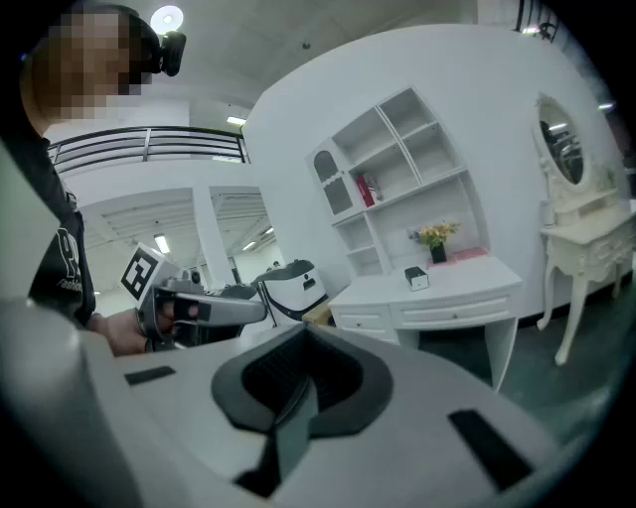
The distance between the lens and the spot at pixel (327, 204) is 3.9 feet.
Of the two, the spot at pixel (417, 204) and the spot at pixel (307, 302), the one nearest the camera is the spot at pixel (417, 204).
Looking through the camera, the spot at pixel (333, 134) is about 3.2 feet away.
